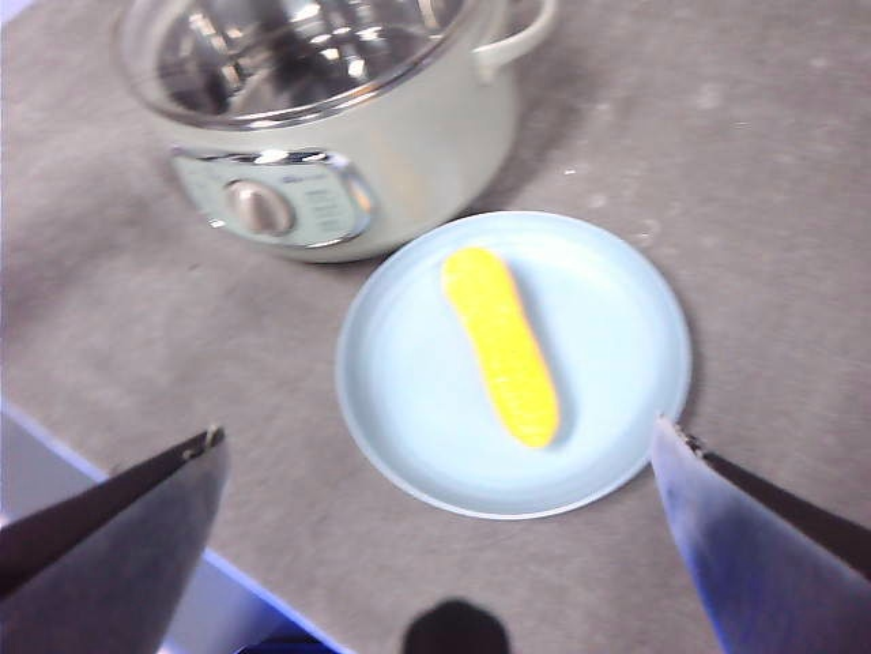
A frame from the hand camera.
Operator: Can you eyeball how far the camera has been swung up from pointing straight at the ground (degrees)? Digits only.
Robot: 33
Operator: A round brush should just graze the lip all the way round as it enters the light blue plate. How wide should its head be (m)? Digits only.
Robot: 0.191
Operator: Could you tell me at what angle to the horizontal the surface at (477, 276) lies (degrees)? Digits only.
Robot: 3
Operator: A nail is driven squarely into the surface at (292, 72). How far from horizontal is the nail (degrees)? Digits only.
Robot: 42
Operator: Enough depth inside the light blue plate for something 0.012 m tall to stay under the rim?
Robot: Yes
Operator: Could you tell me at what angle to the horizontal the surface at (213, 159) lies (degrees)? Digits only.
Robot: 73
